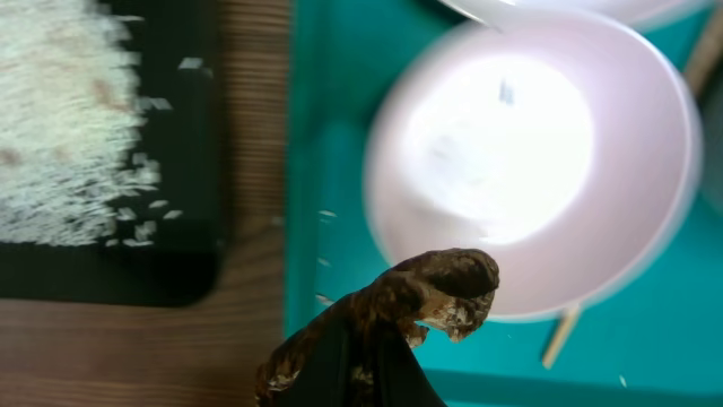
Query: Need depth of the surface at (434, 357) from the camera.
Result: 219mm
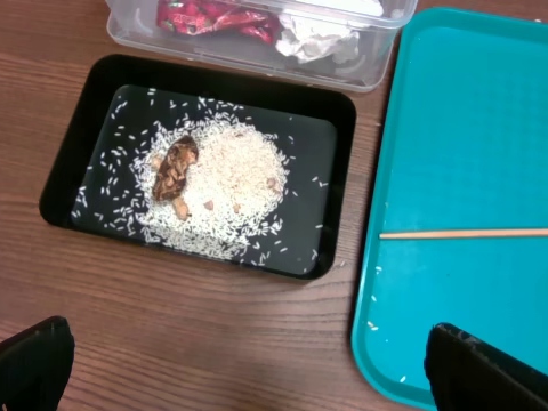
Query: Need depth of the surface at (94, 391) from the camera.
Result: 315mm
